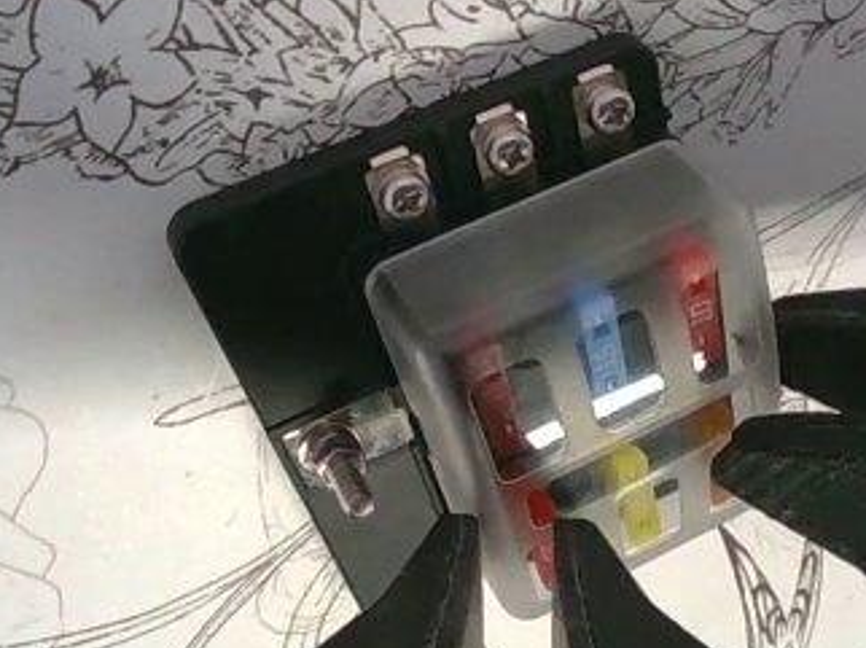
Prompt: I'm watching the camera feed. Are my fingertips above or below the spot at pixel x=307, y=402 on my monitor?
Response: below

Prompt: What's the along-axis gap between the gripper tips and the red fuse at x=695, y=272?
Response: 2.1cm

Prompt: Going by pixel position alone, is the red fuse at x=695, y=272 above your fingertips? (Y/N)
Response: Y

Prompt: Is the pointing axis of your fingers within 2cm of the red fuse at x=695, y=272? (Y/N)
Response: N

